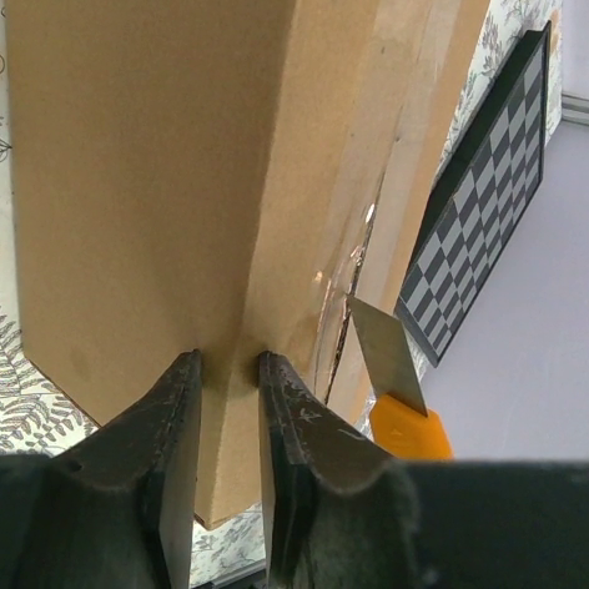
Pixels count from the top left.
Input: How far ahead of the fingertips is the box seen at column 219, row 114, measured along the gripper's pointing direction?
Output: about 2.2 cm
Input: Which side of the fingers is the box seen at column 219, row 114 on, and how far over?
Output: 0.3 cm to the left
